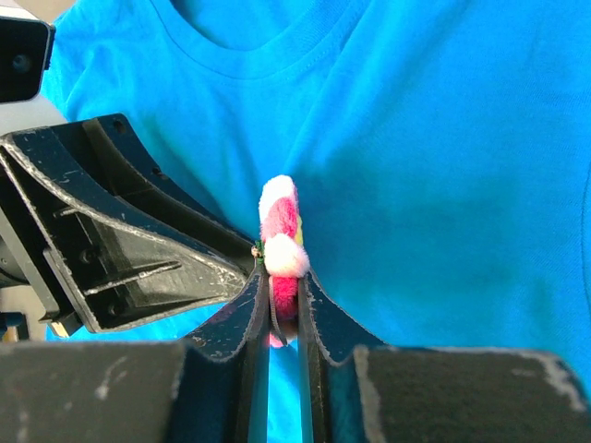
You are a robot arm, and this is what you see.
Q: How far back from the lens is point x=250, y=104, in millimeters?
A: 199 millimeters
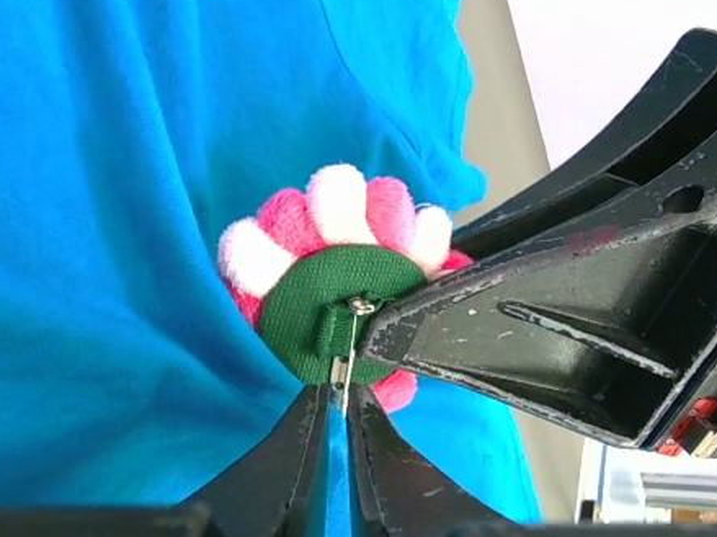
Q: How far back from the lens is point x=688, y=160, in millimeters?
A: 154 millimeters
